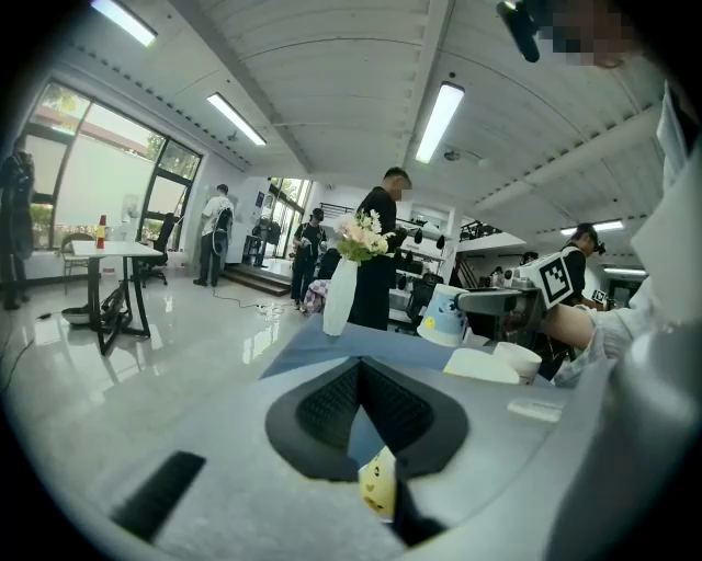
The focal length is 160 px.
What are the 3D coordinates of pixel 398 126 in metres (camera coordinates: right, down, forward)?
(0.559, -2.012, 1.696)

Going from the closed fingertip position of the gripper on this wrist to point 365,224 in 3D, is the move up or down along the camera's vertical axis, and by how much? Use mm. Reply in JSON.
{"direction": "up", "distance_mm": 198}

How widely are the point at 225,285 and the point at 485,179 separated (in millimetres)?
5110

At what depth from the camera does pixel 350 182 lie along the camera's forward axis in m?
3.340

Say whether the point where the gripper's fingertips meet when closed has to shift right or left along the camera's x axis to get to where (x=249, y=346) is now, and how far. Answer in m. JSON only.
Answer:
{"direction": "left", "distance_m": 1.069}

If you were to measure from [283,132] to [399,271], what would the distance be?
10.080 feet

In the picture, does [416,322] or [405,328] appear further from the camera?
[405,328]

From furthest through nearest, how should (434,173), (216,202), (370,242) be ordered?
(434,173), (216,202), (370,242)

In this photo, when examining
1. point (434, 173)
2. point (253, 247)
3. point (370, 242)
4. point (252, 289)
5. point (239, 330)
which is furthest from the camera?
point (253, 247)

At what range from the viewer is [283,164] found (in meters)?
3.334

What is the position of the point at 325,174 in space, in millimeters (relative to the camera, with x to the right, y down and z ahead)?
(-706, -2335, 3342)

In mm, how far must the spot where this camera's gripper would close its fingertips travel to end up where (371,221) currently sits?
386

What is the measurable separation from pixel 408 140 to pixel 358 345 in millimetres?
2492

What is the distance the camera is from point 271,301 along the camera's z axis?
262.9cm

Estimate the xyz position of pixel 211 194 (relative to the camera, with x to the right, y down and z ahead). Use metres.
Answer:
(-2.899, -1.668, 2.451)

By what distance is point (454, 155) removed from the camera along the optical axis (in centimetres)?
153.6

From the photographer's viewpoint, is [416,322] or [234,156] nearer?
[416,322]

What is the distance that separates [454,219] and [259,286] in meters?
4.330

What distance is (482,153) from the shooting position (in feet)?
5.385

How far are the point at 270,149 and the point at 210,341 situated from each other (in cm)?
362.1

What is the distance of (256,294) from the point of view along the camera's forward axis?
278.9cm

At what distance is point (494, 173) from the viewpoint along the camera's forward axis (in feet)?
6.262

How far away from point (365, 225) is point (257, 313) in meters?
2.272

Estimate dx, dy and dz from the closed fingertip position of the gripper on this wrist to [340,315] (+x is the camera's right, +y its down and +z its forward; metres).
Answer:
(-0.051, 0.047, 0.324)

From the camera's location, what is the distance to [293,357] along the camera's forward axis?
303 millimetres

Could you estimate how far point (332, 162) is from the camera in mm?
3003
